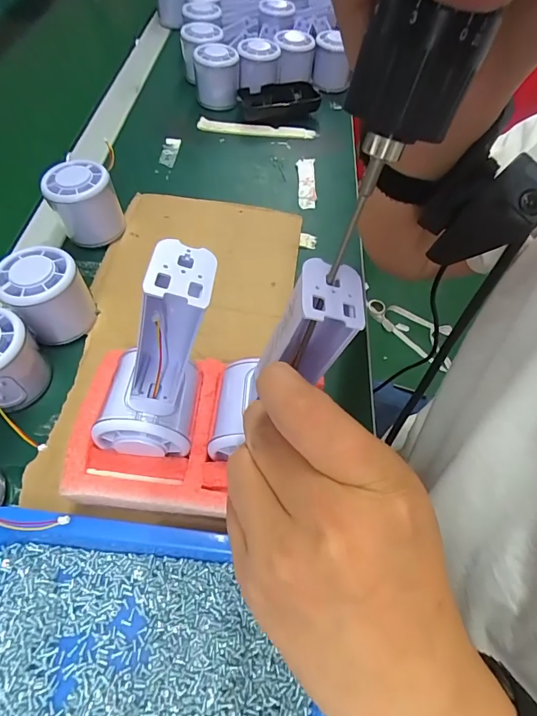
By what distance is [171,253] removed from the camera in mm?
163

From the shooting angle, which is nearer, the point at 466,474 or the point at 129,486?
the point at 129,486

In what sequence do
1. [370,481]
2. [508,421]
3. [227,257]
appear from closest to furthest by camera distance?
[370,481] → [508,421] → [227,257]

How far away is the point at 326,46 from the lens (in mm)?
509

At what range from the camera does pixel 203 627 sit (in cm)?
23.2

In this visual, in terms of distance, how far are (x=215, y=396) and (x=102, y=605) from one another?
13.6 cm

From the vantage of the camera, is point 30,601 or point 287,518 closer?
point 287,518

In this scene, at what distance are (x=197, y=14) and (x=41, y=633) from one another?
26.44 inches

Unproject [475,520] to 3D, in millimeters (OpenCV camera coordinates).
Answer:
(145, 114, 282)

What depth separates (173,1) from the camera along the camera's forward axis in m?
0.572

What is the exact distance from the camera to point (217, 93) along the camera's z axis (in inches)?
21.03

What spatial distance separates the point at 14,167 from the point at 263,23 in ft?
1.512

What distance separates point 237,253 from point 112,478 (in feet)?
0.770

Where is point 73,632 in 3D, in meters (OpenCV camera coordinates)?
(-0.108, 0.153, 0.226)

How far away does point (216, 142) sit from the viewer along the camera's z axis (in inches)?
19.39

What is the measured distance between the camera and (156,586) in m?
0.238

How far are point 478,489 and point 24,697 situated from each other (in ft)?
0.959

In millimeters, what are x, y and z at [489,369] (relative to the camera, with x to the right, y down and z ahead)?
(164, 9, 297)

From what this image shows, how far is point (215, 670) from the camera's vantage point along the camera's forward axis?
0.221 meters

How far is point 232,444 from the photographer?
22.7cm

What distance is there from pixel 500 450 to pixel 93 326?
1.044 feet

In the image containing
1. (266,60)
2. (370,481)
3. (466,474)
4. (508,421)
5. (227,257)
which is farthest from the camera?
(266,60)
